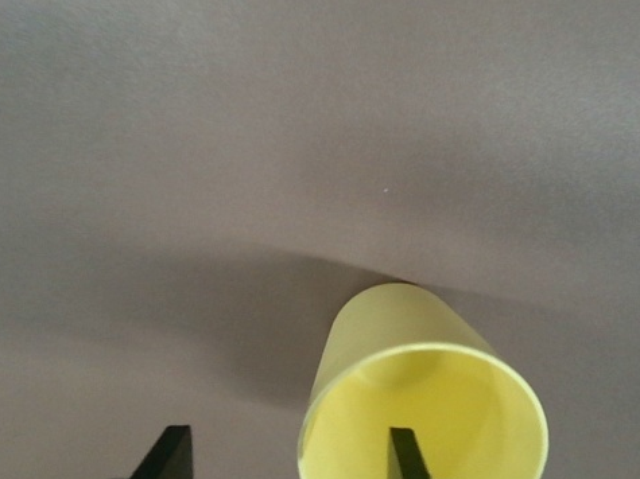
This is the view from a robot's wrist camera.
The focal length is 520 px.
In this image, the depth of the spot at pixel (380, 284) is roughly 9.0 in.
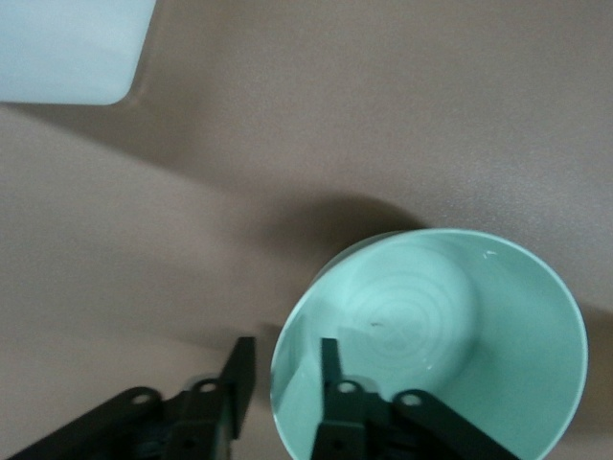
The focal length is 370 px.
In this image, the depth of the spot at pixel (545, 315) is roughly 5.8 in.
